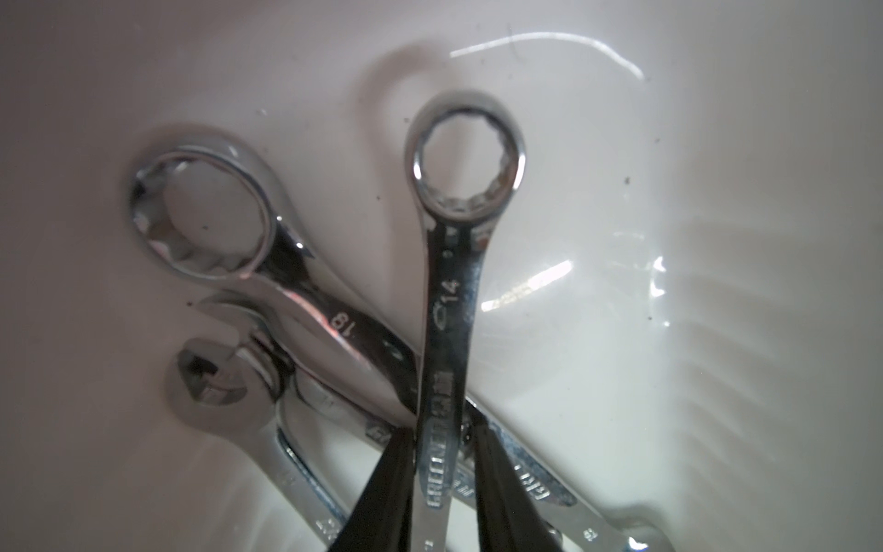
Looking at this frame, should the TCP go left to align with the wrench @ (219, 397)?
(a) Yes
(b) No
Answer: a
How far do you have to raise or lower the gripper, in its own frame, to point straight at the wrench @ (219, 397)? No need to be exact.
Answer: up by 2 centimeters
